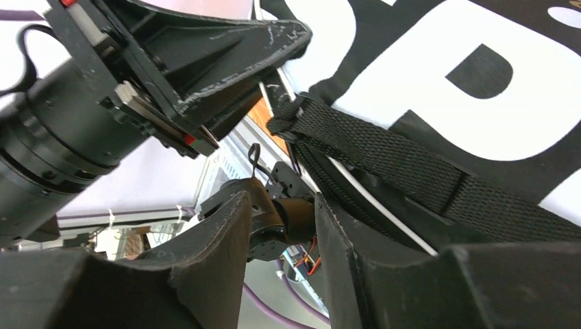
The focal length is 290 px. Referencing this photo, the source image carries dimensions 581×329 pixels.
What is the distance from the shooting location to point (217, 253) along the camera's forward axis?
0.277 ft

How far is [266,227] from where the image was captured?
300mm

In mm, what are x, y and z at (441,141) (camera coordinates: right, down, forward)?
(61, -8, 115)

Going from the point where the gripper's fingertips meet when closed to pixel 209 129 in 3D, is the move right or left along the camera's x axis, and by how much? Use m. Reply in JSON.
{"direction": "left", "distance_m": 0.038}

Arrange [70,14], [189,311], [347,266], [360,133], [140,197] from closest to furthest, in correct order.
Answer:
[189,311]
[347,266]
[360,133]
[70,14]
[140,197]

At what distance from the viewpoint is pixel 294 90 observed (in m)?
0.149

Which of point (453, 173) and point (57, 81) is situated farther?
point (57, 81)

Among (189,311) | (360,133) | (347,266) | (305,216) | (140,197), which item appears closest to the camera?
(189,311)

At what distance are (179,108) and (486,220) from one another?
0.133 meters

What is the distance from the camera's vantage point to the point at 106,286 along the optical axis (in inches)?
1.58

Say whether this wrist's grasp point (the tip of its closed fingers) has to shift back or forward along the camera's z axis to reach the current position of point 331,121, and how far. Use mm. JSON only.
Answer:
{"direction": "back", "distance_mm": 22}

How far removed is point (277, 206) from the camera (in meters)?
0.365

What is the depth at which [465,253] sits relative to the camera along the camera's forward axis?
3.5 cm

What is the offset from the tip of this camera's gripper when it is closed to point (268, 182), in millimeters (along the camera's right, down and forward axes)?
(-24, 14, 324)

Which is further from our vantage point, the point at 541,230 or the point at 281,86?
the point at 281,86

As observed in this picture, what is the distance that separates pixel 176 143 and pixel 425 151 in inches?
4.70

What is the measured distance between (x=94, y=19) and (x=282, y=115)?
101 mm

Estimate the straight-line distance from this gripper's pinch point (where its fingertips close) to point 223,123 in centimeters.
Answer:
5.6

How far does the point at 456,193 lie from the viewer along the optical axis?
10.6 cm

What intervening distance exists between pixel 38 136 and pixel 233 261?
117mm

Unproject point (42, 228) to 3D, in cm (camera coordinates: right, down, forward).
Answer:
(-14.7, 4.0, 17.5)

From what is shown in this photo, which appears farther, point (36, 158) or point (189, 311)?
point (36, 158)

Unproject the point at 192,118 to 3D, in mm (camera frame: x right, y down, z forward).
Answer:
(-47, -22, 145)

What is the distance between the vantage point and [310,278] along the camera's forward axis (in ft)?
1.336

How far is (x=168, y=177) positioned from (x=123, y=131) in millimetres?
507

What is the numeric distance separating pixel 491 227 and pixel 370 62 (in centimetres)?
8.3

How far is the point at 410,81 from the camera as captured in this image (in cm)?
12.6
